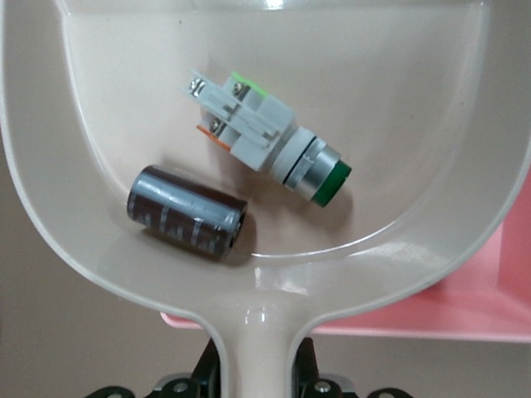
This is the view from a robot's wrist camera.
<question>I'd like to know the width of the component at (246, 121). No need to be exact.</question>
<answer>4 cm</answer>
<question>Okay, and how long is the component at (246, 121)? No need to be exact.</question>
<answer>10 cm</answer>
